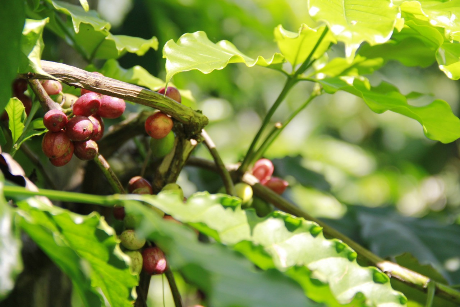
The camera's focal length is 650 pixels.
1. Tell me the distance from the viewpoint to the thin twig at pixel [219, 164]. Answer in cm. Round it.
36 centimetres.
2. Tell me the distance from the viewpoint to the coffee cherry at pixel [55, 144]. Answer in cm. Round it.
31 centimetres.
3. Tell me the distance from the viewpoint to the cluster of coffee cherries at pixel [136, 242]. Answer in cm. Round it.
32 centimetres.
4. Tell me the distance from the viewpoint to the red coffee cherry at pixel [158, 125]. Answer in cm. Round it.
33 centimetres.
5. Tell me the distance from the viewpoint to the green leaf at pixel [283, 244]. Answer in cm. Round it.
28 centimetres.
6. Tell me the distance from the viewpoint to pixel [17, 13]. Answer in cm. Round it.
27 centimetres.
